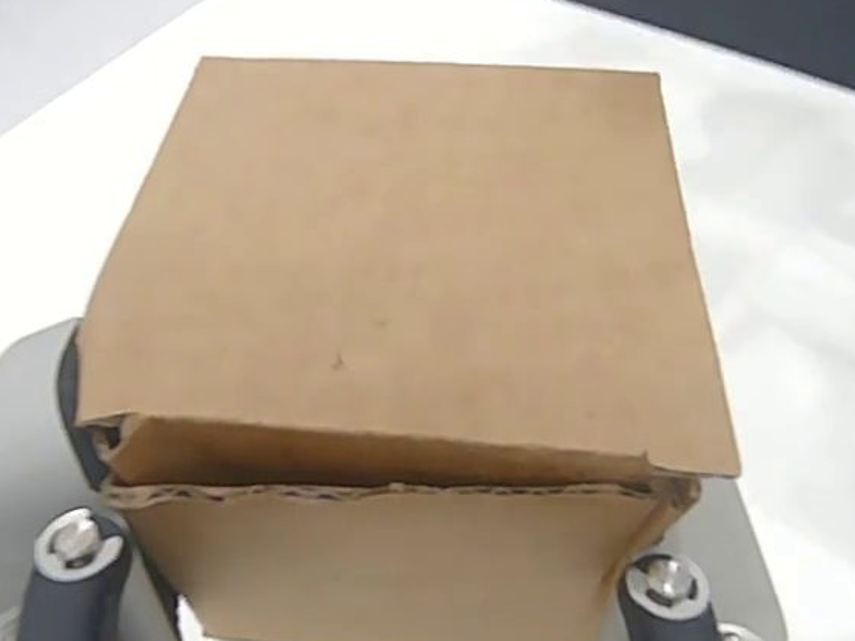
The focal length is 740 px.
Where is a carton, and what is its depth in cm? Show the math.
Pixel: (407, 307)
Opposite edges: (77, 349), (722, 372)
Apparent size = √((722 − 77)² + (372 − 349)²) = 645 px
Real size ≈ 8.1 cm
Distance from the camera = focal length × real size / apparent size = 740 × 8.1 / 645 = 9.3 cm
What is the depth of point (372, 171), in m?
0.116
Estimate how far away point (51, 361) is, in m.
0.102
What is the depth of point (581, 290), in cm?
9.8
